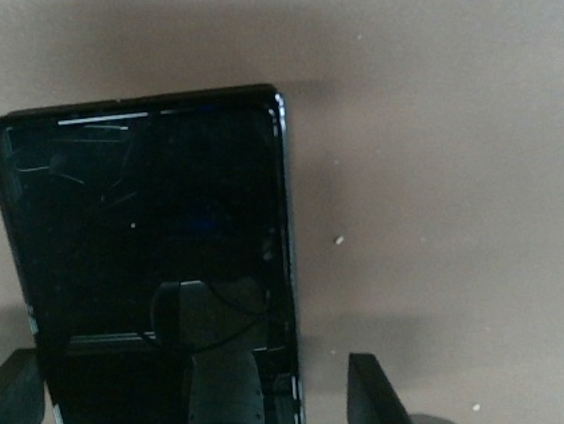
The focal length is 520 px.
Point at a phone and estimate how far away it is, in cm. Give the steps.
Pixel: (143, 206)
Endpoints: (27, 305), (294, 289)
Apparent size = √((294 − 27)² + (305 − 289)²) = 267 px
Actual size ≈ 6.9 cm
Depth = focal length × actual size / apparent size = 520 × 6.9 / 267 = 13.4 cm
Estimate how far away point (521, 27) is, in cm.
12.7
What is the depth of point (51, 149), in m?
0.119
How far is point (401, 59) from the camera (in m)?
0.129
